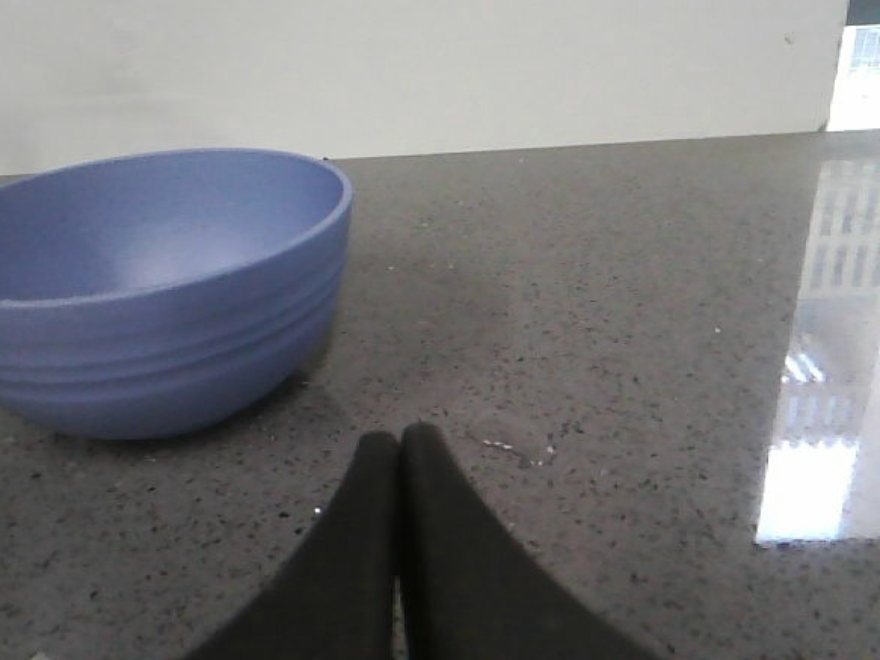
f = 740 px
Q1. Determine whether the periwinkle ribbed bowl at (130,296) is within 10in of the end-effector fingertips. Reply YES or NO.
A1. YES

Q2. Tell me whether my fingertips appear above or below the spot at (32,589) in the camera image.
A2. above

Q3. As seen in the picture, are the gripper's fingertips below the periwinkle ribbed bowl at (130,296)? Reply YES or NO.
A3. YES

